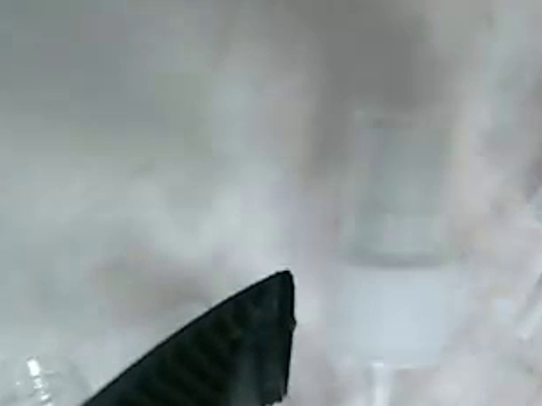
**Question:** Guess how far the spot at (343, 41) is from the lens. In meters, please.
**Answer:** Approx. 0.137 m.

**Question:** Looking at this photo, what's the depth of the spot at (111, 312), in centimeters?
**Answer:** Approx. 14.8 cm.

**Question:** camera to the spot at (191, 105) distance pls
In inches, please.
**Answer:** Approx. 5.4 in.

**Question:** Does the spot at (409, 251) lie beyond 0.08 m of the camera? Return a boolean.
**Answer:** True

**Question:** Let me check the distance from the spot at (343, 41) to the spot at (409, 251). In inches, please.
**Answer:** Approx. 1.6 in.

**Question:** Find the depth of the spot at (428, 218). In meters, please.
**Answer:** Approx. 0.148 m.

